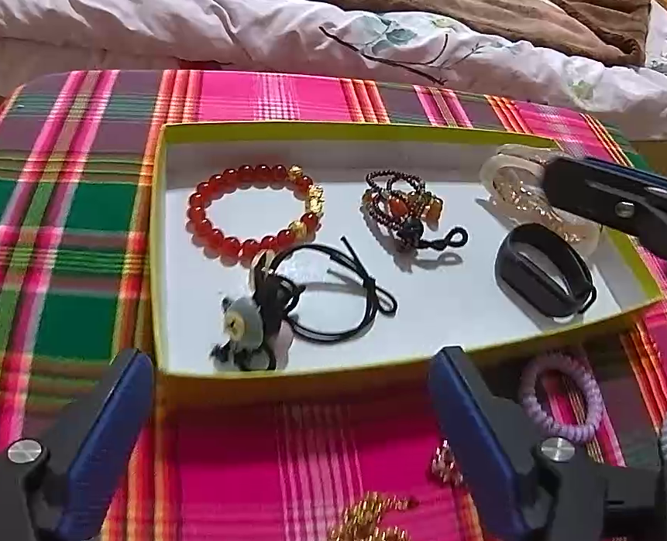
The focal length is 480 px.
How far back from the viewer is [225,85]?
333 mm

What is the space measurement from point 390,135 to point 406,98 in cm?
10.6

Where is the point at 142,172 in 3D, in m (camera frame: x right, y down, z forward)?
(-0.112, -0.056, 0.260)

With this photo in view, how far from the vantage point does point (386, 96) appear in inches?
14.56

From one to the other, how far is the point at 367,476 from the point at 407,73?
56.2 cm

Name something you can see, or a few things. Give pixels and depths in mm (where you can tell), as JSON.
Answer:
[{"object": "lilac coil hair tie", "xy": [564, 393]}, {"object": "black band", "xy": [544, 269]}, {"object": "green-rimmed tray", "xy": [377, 130], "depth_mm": 283}, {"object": "red bead bracelet", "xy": [254, 209]}, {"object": "table", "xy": [29, 243], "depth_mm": 211}, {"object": "small gold chain", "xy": [369, 529]}]

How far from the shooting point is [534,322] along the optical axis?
249 millimetres

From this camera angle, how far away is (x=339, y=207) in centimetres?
27.2

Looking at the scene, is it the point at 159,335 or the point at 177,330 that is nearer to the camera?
the point at 159,335

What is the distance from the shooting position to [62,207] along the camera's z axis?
0.752 feet

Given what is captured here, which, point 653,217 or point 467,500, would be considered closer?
point 653,217

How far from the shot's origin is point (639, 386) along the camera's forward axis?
239 millimetres

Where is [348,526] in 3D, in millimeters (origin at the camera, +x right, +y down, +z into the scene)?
(7, 100, 166)

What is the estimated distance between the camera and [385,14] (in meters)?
0.643

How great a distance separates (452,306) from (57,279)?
0.199 meters

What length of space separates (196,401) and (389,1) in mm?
683

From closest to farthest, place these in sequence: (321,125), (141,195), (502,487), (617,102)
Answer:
(502,487), (141,195), (321,125), (617,102)

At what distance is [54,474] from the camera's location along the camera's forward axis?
6.7cm
